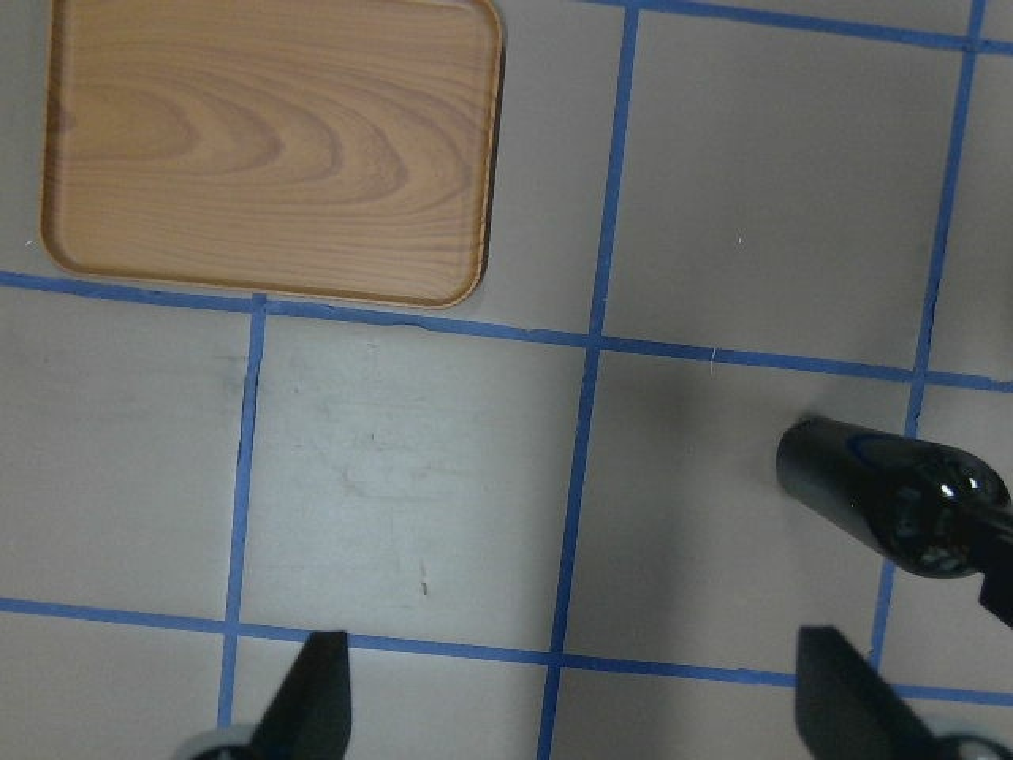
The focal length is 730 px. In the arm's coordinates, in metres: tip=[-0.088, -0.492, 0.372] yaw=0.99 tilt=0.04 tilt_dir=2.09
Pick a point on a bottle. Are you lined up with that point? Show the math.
Bottle: at (923, 502)
Going straight down, the gripper lands at: (519, 425)
Offset right in the image ≈ 0.202 m
Offset up in the image ≈ -0.020 m
Image right, in the arm's axes = (cos(yaw), sin(yaw)) = (cos(0.99), sin(0.99)) = (0.549, 0.836)
Image up, in the arm's axes = (-sin(yaw), cos(yaw)) = (-0.836, 0.549)
Move = offset right × image right + offset up × image up = 0.202 × (0.549, 0.836) + (-0.020) × (-0.836, 0.549) = (0.128, 0.158) m
Goal = tip + move = (-0.088, -0.492) + (0.128, 0.158) = (0.040, -0.334) m
Distance to move = √(0.128² + 0.158²) = 0.203 m
Lined up (within 0.02 m)? 0.203 ≥ 0.02, so no
